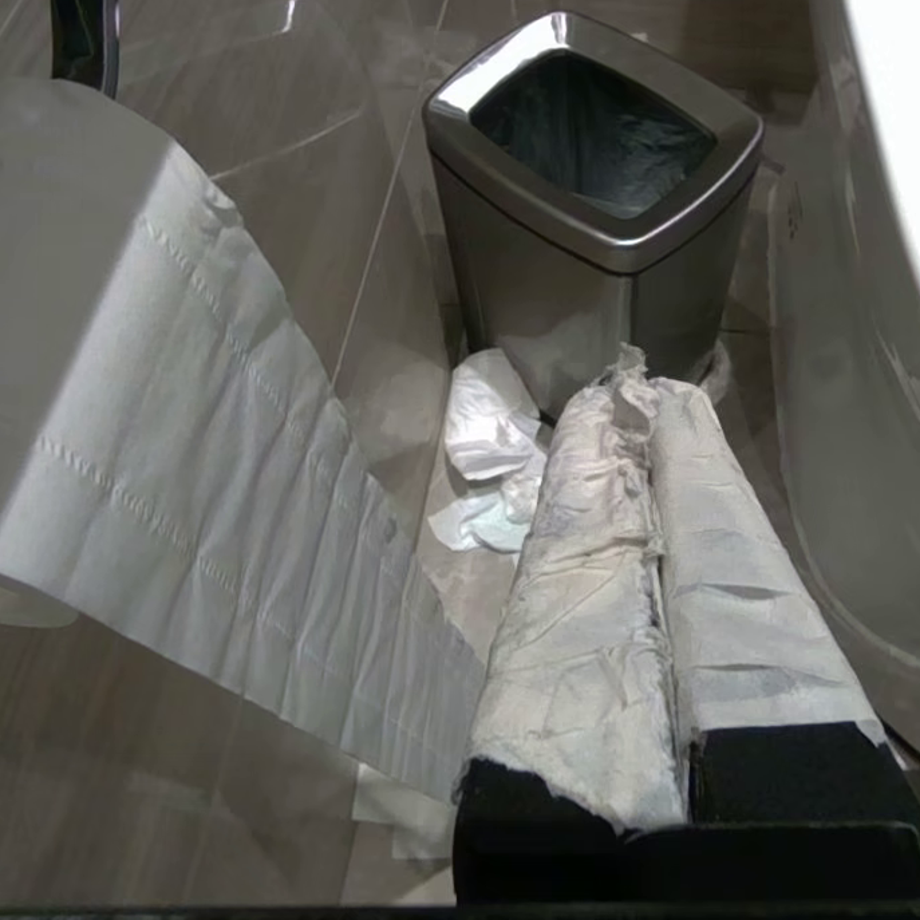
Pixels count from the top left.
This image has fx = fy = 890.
- the toilet paper roll at (3, 358) depth from viewpoint: 15.5 cm
- the chrome-rimmed bin at (593, 212) span across: 24.1 cm
- 3D distance between the chrome-rimmed bin at (593, 212) and the toilet paper roll at (3, 358): 47.5 cm
